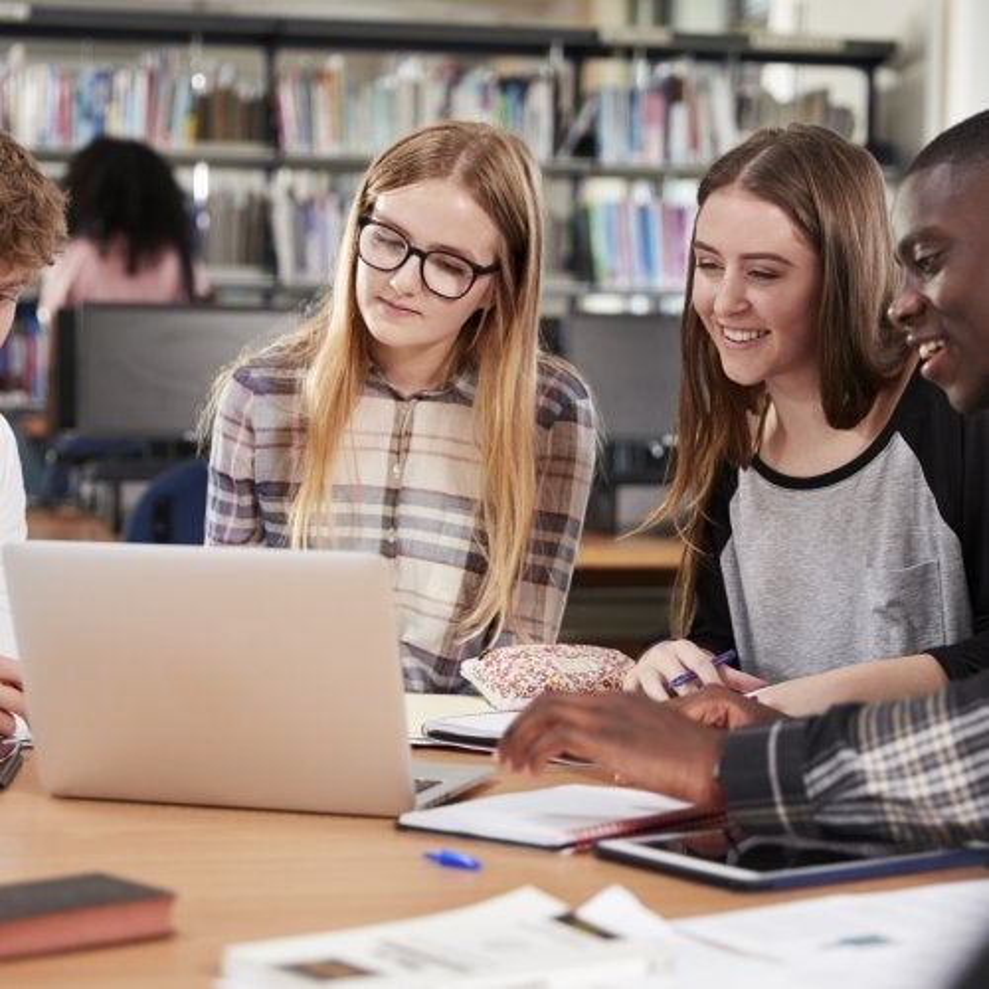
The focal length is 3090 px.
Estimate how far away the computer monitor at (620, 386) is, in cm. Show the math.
Edge pixels: (620, 314), (620, 442)
True span across the view ~ 24.5 cm
Span in the image = 442 - 314 = 128 px
Distance from the camera = focal length * true span / span in the image = 3090 * 24.5 / 128 = 591.4 cm
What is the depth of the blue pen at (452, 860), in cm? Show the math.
Edge pixels: (423, 854), (481, 865)
True span across the view ~ 4.3 cm
Span in the image = sqrt((481 - 423)**2 + (865 - 854)**2) = 59 px
Distance from the camera = focal length * true span / span in the image = 3090 * 4.3 / 59 = 225.2 cm
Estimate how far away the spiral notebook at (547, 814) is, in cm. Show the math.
Edge pixels: (408, 829), (660, 795)
True span across the view ~ 19.7 cm
Span in the image = sqrt((660 - 408)**2 + (829 - 795)**2) = 254 px
Distance from the camera = focal length * true span / span in the image = 3090 * 19.7 / 254 = 239.7 cm
